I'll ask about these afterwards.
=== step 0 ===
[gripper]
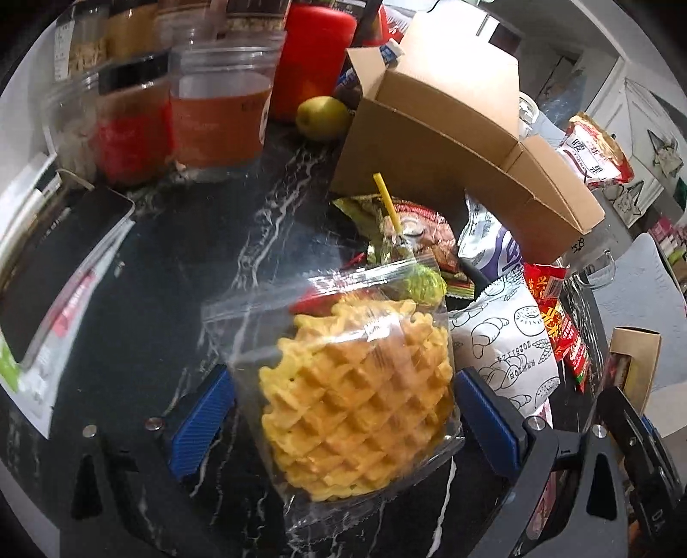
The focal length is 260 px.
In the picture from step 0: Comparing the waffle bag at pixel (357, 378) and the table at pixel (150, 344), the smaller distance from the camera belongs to the waffle bag.
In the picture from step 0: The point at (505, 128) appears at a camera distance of 29.2 centimeters.
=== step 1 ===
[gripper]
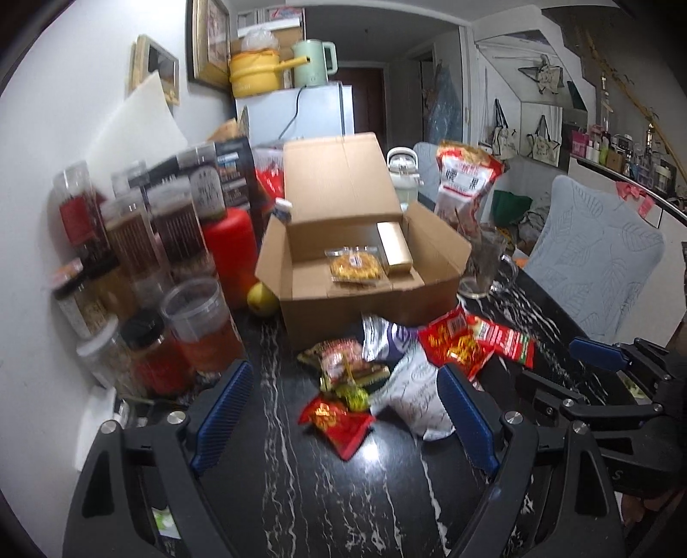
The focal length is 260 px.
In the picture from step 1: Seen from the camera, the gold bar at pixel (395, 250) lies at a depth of 46.1 centimeters.
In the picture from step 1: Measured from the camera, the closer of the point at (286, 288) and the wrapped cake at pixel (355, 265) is the point at (286, 288).
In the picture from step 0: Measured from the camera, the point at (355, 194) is 20.6 centimeters away.
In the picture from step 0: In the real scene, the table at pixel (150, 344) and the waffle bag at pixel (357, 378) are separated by 10.8 centimeters, point to point.
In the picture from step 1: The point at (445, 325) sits 30.6 centimeters from the camera.
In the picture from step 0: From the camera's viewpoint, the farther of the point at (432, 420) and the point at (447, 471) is the point at (447, 471).
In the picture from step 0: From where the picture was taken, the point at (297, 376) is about 8.5 centimeters away.
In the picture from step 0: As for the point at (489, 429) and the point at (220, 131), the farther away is the point at (220, 131).
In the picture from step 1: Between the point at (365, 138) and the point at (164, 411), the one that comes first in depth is the point at (164, 411).
